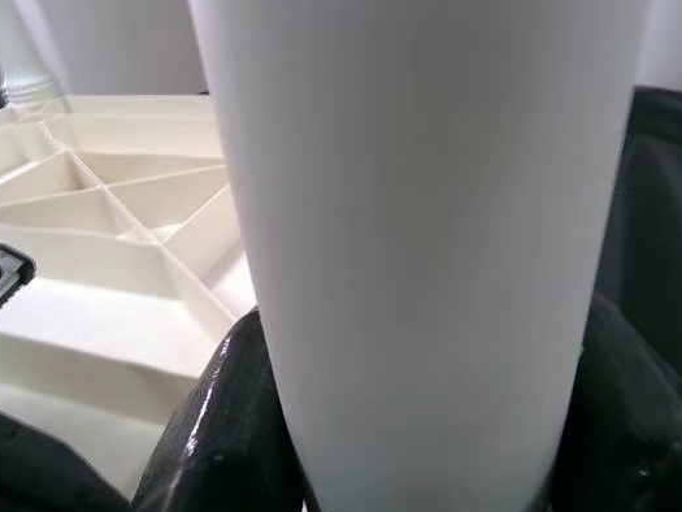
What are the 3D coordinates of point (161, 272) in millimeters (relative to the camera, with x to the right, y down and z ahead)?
(-99, 9, 297)

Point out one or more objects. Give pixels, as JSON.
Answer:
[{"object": "tilted table leg", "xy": [417, 208]}]

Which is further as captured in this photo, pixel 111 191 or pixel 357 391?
pixel 111 191

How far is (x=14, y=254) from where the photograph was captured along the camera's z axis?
158 millimetres

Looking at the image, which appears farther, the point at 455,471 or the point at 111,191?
the point at 111,191

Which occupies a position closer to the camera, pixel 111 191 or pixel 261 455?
pixel 261 455

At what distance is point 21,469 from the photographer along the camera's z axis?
0.149 metres

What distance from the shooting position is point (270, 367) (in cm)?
6.4

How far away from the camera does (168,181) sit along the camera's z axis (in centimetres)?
39.7

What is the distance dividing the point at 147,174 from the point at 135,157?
0.87 inches

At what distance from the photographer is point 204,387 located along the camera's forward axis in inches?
2.50

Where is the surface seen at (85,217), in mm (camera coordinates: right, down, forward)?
(-174, -26, 366)

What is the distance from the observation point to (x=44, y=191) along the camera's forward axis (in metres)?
0.429

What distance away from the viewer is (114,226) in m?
0.366

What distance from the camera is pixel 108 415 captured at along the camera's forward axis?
0.235 meters

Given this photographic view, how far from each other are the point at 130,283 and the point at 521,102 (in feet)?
0.935
